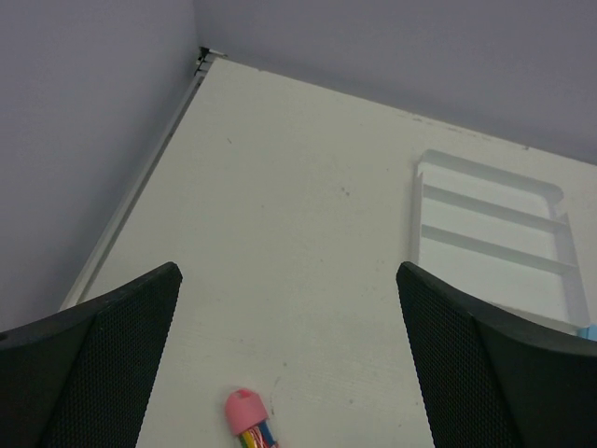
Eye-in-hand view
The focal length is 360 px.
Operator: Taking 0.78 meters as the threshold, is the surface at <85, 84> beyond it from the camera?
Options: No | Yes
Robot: No
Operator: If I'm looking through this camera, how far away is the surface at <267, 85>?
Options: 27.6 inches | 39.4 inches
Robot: 27.6 inches
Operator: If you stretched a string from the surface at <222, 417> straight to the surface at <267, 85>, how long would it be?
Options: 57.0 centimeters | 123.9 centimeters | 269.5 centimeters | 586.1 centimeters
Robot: 57.0 centimeters
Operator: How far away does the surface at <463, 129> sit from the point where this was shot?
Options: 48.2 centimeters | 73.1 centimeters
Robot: 73.1 centimeters
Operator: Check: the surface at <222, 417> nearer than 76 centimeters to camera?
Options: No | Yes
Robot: Yes
